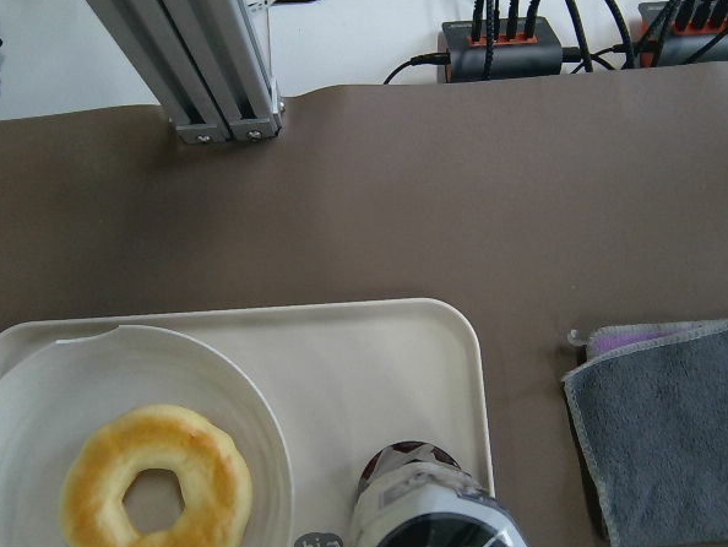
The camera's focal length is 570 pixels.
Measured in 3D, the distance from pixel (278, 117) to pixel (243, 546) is 26.2 cm.
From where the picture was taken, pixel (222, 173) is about 38.0 cm away.
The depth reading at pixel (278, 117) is 37.0 cm.
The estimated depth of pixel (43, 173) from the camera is 38.2 cm.
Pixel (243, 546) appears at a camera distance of 32.2 cm.
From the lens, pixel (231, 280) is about 36.5 cm away.
